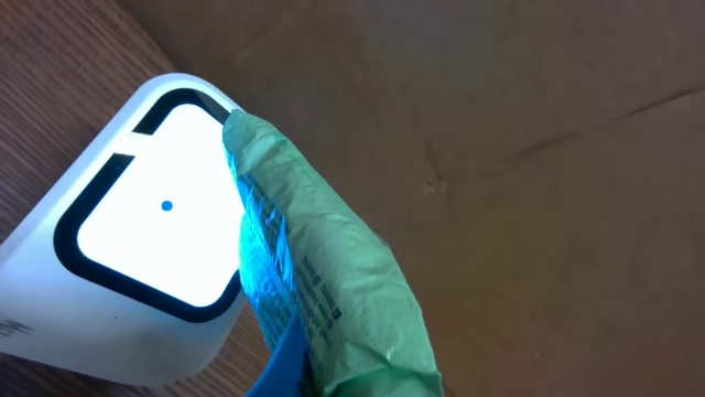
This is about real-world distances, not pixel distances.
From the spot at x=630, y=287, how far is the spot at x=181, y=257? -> ~0.280 m
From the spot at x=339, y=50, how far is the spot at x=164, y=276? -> ~0.157 m
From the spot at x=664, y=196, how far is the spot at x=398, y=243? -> ~0.172 m
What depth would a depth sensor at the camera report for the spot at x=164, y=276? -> ~0.141 m
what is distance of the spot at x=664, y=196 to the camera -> ~0.199 m
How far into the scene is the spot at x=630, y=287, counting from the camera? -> ~0.241 m
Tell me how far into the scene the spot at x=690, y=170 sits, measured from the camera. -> ~0.187 m
